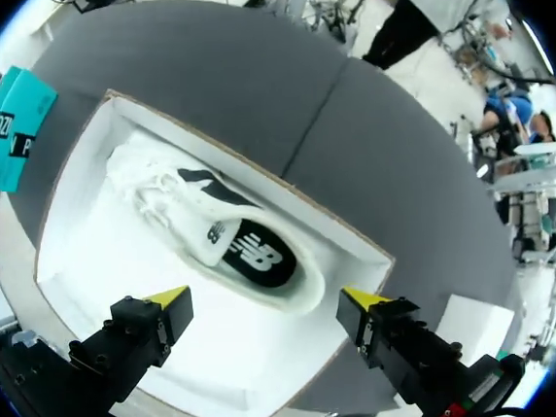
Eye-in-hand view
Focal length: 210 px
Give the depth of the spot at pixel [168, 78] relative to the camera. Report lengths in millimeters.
roughly 258 millimeters
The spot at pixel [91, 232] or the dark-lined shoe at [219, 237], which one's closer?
the dark-lined shoe at [219, 237]
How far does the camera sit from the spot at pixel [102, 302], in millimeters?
roughly 210 millimeters
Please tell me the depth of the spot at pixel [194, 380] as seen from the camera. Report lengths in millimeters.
roughly 203 millimeters
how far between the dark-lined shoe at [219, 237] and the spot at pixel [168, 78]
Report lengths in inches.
roughly 11.5 inches
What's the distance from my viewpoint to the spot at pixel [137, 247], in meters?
roughly 0.231 meters
